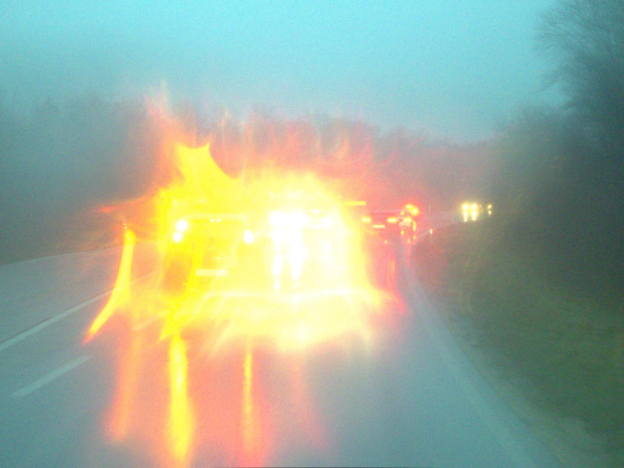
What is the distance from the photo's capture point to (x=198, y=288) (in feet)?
68.8

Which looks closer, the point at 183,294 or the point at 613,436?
the point at 613,436

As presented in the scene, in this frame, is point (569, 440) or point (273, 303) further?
point (273, 303)

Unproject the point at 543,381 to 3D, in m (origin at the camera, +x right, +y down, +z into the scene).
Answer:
(2.20, 1.39, 12.64)

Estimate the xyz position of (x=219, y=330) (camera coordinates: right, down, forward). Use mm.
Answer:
(-1443, 1502, 20955)

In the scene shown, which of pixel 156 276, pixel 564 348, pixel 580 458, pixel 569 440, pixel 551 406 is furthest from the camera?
pixel 156 276

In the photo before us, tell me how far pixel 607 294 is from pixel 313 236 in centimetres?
4728

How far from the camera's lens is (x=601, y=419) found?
34.0 feet

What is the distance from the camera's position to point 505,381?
41.7 ft

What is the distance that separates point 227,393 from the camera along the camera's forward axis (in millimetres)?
21014

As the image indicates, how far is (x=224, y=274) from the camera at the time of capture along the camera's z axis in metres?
21.0

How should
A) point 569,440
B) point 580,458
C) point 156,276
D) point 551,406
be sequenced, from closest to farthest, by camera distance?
1. point 580,458
2. point 569,440
3. point 551,406
4. point 156,276

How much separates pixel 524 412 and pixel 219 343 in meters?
10.6

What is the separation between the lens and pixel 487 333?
58.1 ft

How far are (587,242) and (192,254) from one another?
15945 millimetres

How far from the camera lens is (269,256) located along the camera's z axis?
2103 centimetres

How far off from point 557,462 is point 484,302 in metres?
13.7

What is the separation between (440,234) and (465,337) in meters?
38.9

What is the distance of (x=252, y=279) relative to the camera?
21.1 meters

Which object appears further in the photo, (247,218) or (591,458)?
(247,218)

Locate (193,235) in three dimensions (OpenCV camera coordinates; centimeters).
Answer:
(-187, 3, 2107)

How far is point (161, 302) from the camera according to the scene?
20730mm

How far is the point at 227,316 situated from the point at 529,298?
16.8ft
